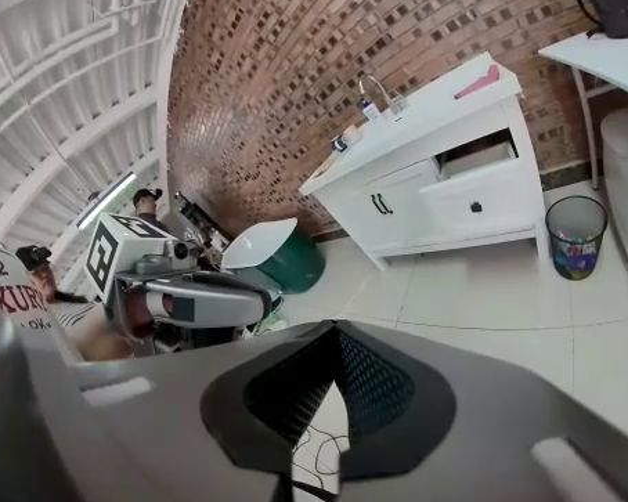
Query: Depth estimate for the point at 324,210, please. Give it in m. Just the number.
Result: 2.05
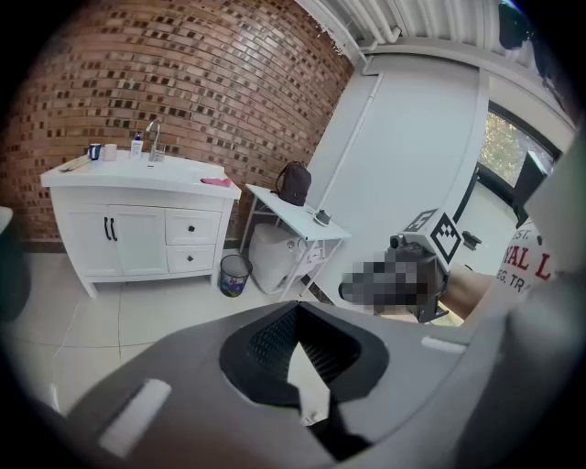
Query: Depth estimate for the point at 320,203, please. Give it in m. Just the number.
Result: 1.37
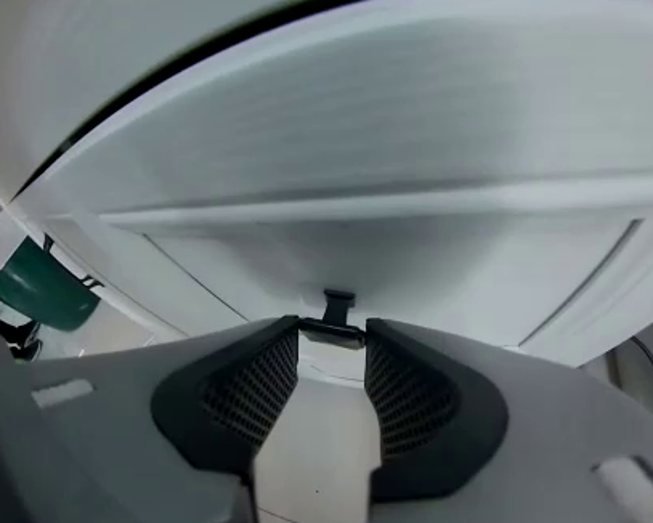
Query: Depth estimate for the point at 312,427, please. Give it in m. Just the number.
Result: 0.55
